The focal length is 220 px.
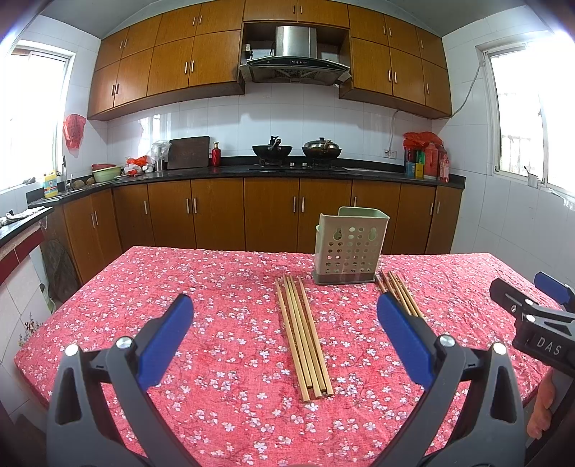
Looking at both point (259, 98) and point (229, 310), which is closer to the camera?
point (229, 310)

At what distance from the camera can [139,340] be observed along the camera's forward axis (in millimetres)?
66

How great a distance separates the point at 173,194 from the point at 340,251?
1.418 meters

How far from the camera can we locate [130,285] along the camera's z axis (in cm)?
36.9

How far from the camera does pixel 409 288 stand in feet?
1.323

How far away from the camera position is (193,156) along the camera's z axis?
1.810m

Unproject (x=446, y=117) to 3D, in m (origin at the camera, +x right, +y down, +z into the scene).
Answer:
(1.636, -1.197, 1.576)

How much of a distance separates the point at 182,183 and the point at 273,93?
3.809 ft

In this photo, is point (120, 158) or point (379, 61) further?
point (120, 158)

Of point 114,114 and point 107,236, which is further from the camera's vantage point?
point 114,114

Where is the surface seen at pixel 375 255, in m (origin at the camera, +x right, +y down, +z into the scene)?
(0.175, 0.041, 0.411)

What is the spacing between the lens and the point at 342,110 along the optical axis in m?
1.813

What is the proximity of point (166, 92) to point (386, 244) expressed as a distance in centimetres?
221.6

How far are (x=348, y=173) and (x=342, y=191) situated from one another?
0.140m

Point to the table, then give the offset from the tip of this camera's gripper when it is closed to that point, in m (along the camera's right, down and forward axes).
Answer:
(216, 287), offset (-0.134, 0.067, 0.267)

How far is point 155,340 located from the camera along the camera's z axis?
0.069 m

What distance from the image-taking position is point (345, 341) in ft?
0.922

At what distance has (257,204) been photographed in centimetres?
150.4

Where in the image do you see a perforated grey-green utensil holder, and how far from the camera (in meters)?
[348, 250], 0.404 meters
